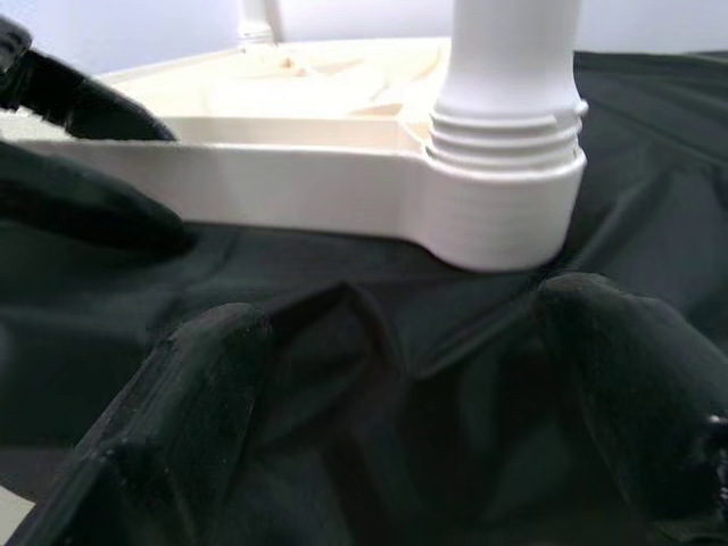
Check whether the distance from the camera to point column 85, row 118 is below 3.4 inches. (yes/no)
No
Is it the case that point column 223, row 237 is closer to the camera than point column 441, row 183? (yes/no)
No
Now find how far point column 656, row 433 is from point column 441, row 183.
4.1 inches
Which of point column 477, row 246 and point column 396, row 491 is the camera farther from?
Point column 477, row 246
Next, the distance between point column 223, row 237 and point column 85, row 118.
2.8 inches
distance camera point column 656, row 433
2.5 inches
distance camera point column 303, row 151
6.8 inches
